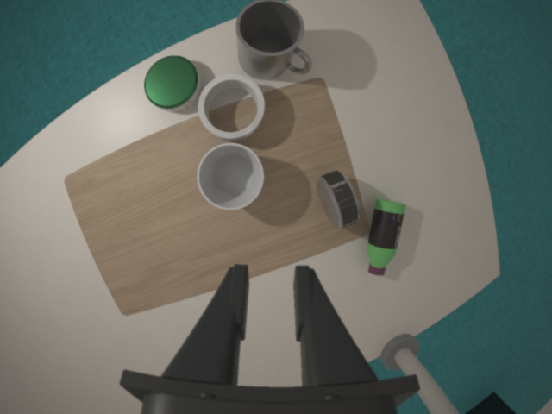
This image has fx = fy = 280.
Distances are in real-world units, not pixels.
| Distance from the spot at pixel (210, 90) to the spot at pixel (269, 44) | 13.3 centimetres |
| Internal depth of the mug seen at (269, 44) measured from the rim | 10.7 centimetres |
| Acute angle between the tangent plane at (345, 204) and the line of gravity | 89 deg |
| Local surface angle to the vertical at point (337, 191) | 62 deg |
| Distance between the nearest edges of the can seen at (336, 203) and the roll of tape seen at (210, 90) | 11.6 centimetres |
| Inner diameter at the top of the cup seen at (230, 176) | 8.2 centimetres |
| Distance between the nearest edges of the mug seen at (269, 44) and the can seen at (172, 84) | 6.5 centimetres |
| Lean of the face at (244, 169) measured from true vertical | 90 deg |
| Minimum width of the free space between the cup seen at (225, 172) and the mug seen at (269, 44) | 11.2 centimetres |
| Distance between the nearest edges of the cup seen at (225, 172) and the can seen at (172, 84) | 8.8 centimetres |
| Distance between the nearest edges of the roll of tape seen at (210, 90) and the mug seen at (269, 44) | 1.7 centimetres |
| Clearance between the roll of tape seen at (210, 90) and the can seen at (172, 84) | 1.4 centimetres |
